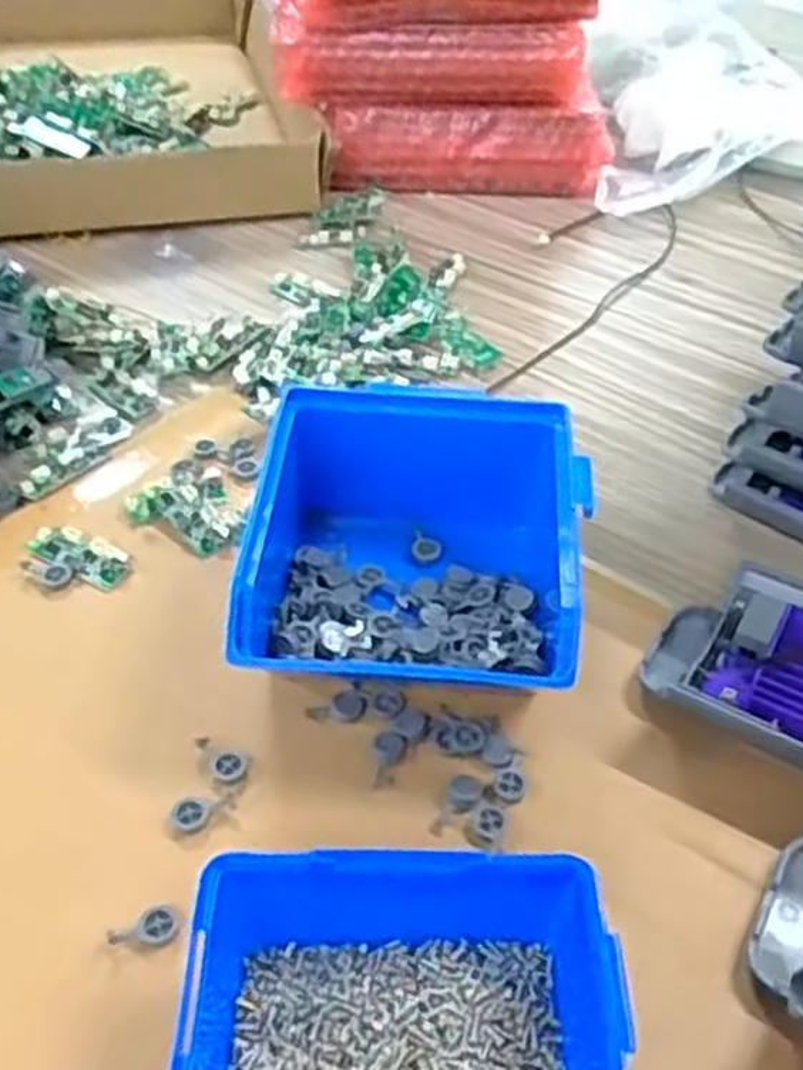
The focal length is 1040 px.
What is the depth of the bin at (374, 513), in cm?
39.6
